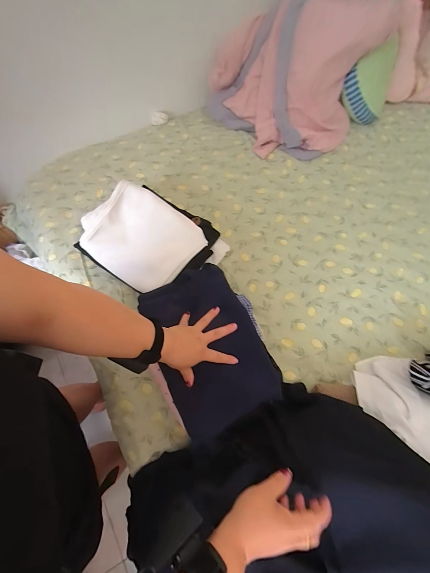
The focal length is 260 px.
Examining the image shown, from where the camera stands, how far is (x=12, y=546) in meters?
0.41

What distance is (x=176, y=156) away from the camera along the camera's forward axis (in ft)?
2.73

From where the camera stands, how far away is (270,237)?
2.381 ft

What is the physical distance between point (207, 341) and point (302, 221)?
46.2 centimetres

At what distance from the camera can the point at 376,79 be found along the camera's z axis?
31.74 inches

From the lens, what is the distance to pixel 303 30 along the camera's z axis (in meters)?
0.70

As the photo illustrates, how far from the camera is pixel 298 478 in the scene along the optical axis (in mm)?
416

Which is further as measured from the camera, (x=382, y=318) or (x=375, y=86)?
(x=375, y=86)

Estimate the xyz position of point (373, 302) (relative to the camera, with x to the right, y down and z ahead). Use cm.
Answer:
(40.0, 4.2, 65.5)

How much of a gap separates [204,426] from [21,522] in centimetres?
33.7

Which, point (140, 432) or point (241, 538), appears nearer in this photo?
point (241, 538)

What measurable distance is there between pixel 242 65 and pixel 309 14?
25.6 centimetres

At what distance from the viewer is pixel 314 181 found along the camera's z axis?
80.5 cm

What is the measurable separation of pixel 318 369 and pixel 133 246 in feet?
1.73

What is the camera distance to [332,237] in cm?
73.3

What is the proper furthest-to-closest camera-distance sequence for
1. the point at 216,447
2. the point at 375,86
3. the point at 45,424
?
1. the point at 375,86
2. the point at 45,424
3. the point at 216,447

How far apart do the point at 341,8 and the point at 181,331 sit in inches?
36.78

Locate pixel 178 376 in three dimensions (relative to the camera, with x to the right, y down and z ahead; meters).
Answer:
(-0.072, 0.182, 0.518)

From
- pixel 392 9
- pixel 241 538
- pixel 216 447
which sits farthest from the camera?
pixel 392 9

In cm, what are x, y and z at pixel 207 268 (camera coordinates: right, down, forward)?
(-1.7, -4.1, 59.7)

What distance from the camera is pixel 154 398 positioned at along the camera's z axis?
1.922 ft

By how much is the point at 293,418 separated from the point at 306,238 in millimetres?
471

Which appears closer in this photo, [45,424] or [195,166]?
[45,424]
